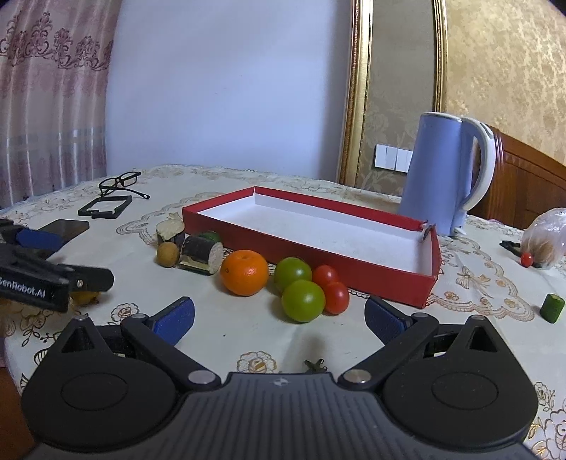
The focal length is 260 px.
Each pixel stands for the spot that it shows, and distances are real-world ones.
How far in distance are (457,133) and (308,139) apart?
73.9cm

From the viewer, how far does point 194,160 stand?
1147mm

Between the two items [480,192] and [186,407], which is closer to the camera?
[186,407]

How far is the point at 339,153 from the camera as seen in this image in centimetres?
100.5

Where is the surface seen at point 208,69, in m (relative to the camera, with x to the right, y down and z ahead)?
(-0.315, -0.747, 0.992)

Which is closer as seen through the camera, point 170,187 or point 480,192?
point 480,192

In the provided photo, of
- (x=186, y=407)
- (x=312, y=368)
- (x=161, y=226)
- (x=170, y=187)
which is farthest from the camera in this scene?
(x=170, y=187)

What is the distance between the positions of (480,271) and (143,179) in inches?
31.24

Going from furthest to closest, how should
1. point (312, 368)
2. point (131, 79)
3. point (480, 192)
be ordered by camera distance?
point (131, 79) > point (480, 192) > point (312, 368)

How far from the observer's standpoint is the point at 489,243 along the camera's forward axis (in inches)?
16.65

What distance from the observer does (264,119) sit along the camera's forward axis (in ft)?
3.44

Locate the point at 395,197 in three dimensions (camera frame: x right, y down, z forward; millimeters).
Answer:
(329, -108, 695)

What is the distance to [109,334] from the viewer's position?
0.08m

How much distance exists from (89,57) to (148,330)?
1.55 metres

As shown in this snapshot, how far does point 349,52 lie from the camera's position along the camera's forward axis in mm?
854

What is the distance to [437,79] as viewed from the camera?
78.7cm

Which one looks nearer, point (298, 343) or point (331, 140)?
point (298, 343)

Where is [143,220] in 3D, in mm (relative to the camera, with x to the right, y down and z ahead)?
(-210, -24, 374)

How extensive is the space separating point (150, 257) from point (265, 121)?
0.93m

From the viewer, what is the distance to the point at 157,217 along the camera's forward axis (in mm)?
389

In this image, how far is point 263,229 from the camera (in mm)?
380

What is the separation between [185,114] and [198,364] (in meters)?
1.24

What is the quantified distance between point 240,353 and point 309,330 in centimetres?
5.7
